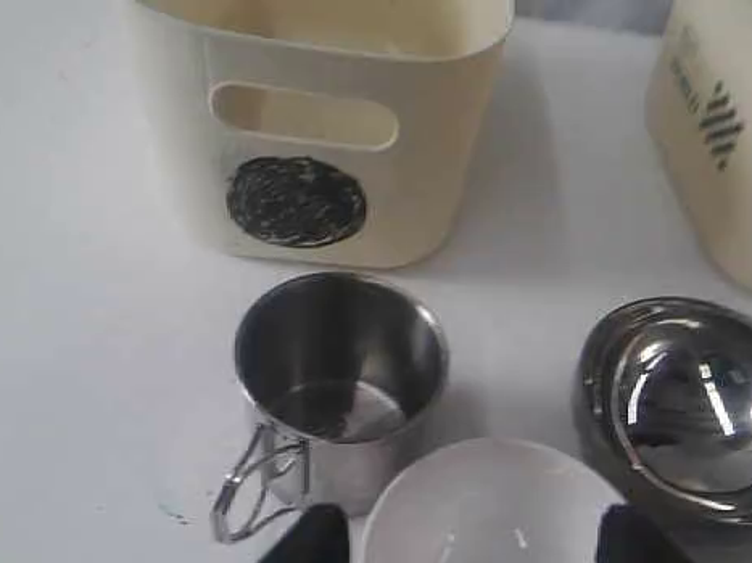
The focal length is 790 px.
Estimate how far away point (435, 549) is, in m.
0.337
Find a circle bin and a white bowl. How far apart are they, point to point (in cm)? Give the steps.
Circle bin: pixel (314, 121), depth ≈ 44.6 cm
White bowl: pixel (479, 542), depth ≈ 34.3 cm
Offset in the image plane ≈ 23.0 cm
Depth offset = 44.6 - 34.3 = 10.3 cm
Total distance = √(offset in the image plane² + depth offset²) = √(23.0² + 10.3²) = 25.2 cm
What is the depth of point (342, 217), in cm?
39.1
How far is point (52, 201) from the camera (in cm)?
42.7
